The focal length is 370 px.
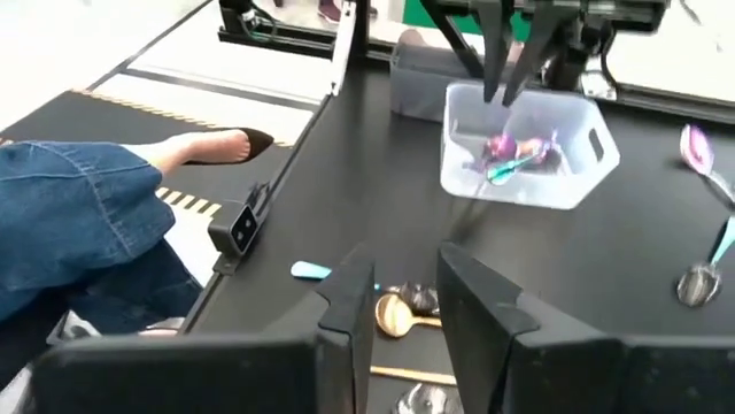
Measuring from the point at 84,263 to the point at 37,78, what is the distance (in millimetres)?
2019

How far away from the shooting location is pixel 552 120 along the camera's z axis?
20.59 inches

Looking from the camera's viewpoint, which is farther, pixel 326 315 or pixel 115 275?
pixel 115 275

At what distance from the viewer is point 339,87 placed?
62.8 centimetres

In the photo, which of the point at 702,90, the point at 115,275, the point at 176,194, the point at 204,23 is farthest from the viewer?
the point at 204,23

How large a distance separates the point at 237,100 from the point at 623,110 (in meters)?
1.76

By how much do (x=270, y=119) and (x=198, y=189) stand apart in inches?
22.38

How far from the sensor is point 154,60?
7.054 ft

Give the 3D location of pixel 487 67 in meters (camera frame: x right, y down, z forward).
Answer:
(0.101, -0.116, 0.310)

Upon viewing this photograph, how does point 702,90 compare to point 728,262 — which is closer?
point 728,262

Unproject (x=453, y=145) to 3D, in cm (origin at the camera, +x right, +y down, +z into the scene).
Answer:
(9.9, -6.9, 42.4)

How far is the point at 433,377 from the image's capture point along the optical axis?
1.087 ft

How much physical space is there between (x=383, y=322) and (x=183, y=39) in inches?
100.61

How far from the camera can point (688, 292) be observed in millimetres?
398

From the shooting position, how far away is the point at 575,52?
56.2cm

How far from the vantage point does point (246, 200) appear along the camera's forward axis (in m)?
0.40

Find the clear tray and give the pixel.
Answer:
[524, 146]

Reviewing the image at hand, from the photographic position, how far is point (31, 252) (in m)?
0.42
